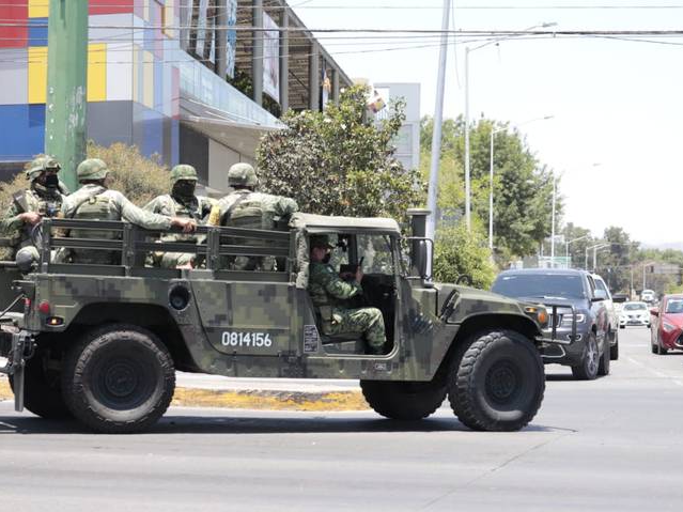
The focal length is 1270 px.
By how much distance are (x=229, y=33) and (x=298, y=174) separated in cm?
1970

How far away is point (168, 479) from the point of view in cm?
833

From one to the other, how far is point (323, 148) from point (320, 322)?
17.9 metres

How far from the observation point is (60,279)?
10.5 metres

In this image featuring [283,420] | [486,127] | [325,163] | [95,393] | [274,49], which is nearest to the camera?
[95,393]

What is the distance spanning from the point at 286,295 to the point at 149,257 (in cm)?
124

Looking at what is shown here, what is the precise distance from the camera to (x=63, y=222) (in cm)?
1038

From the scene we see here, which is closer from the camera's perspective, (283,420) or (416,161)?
(283,420)

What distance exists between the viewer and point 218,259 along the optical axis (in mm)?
10881

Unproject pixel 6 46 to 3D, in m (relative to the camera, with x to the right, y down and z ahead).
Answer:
(-8.93, -5.59, 33.86)

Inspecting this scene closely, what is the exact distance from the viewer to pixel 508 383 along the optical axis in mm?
11745

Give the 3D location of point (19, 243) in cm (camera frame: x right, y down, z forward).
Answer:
(-291, -12, 1145)

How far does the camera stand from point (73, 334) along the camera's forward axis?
1082 cm

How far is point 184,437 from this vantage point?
10.8 metres

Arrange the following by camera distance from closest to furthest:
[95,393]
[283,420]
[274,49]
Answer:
1. [95,393]
2. [283,420]
3. [274,49]

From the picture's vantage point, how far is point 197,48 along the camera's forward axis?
41.6m

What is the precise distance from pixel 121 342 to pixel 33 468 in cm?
208

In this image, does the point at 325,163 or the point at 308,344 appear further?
the point at 325,163

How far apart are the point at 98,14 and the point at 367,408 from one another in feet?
71.1

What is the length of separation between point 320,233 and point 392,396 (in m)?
2.31

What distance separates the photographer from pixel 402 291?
37.6 ft

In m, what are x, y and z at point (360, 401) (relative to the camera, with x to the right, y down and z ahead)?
(0.21, 1.59, 13.85)

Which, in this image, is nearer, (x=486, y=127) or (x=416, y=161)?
(x=416, y=161)
